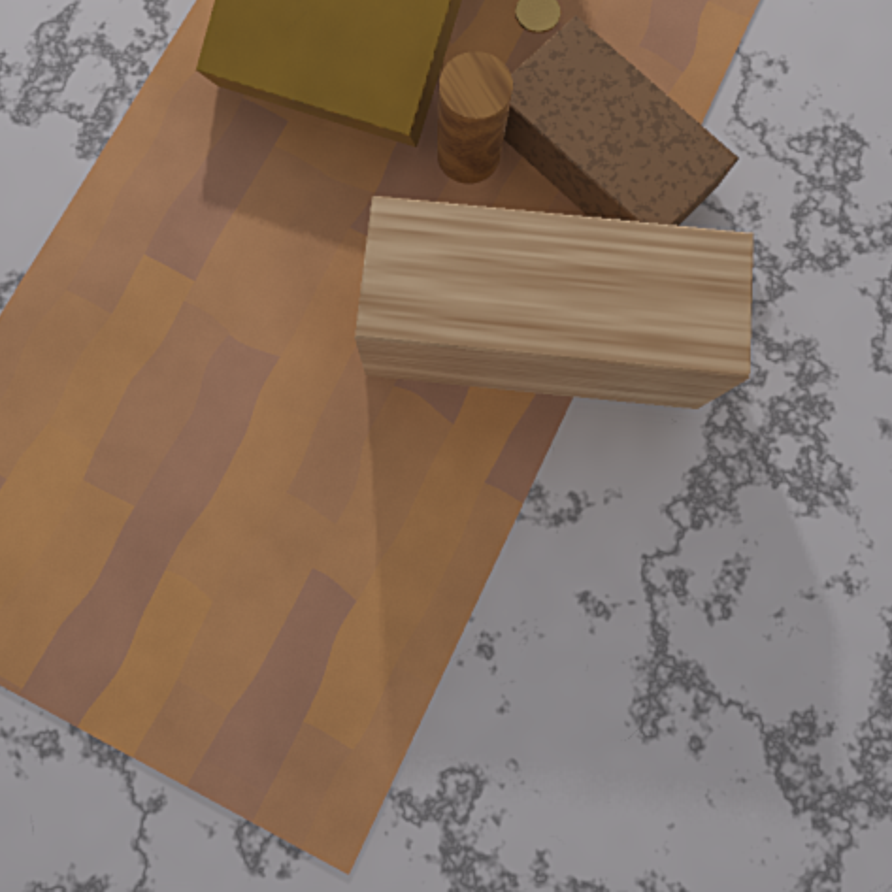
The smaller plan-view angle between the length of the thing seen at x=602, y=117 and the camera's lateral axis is 45°.
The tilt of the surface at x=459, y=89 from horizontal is 0°.
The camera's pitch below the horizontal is 82°.
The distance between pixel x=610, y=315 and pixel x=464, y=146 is 105 mm.
